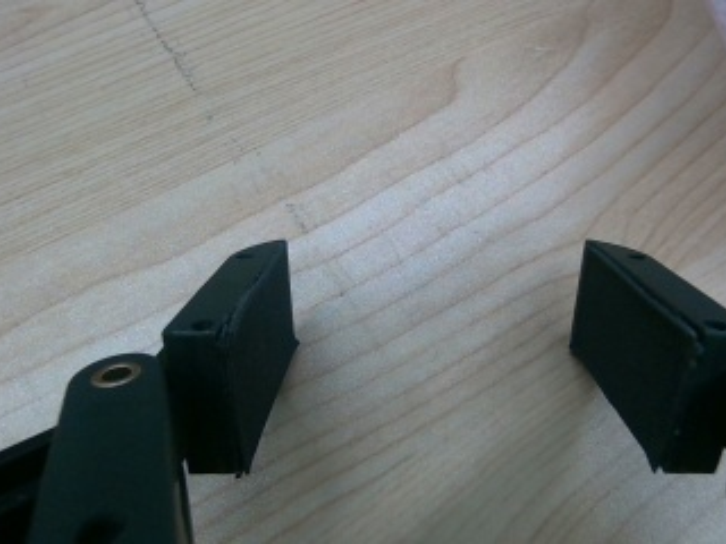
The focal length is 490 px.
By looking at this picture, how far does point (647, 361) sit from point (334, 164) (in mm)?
88

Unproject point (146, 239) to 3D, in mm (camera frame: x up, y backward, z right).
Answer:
(8, -122, -52)

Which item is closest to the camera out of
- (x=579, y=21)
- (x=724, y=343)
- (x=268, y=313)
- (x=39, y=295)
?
(x=724, y=343)

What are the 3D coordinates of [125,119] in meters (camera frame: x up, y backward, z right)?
(0.043, -0.141, -0.065)

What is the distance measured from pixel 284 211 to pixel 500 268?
5.4 centimetres

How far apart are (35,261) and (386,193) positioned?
0.279 feet

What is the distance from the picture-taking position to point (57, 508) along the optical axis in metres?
0.05

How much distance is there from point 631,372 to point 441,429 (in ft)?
0.13

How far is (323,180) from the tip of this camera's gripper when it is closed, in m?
0.04

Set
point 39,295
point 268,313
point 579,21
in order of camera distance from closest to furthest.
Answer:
point 268,313, point 39,295, point 579,21

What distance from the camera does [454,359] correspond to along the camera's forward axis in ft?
0.34

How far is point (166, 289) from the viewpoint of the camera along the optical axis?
115 millimetres

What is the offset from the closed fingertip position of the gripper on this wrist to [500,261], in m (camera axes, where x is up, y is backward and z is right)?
(0.010, -0.002, 0.015)

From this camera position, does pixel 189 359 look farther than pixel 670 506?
No

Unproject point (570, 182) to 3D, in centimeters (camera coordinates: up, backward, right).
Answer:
(2.3, -12.4, 5.4)

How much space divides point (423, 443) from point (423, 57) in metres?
0.11

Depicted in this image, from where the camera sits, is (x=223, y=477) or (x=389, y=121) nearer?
(x=223, y=477)

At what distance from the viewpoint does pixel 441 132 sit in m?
0.13

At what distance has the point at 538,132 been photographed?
13.2 cm

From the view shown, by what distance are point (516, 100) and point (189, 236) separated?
9.6 centimetres

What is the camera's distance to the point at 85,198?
12.9 centimetres

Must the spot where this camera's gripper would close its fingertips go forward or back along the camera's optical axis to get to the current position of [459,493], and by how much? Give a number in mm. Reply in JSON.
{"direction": "back", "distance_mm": 21}

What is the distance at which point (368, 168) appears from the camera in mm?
129

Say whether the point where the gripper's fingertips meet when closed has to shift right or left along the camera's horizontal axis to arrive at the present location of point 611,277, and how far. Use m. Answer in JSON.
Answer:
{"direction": "right", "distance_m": 0.023}

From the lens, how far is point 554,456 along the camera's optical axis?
0.307 feet

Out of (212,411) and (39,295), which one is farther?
(39,295)

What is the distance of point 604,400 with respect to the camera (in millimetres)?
98
